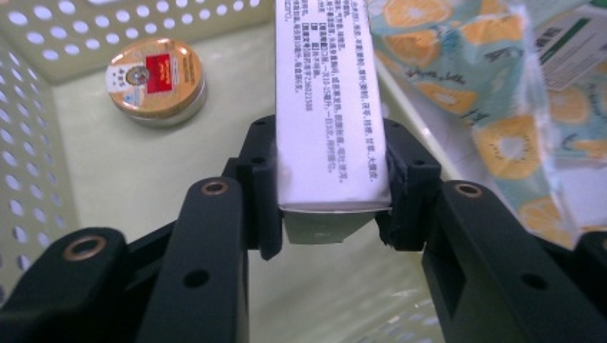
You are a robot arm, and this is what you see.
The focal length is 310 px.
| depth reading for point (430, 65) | 20.2 cm |
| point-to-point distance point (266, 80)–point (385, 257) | 16.8 cm |
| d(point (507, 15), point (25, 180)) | 30.0 cm |
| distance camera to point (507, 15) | 19.0 cm |
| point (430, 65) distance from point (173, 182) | 19.2 cm |
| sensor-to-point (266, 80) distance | 26.0 cm |
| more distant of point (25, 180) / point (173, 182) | point (173, 182) |
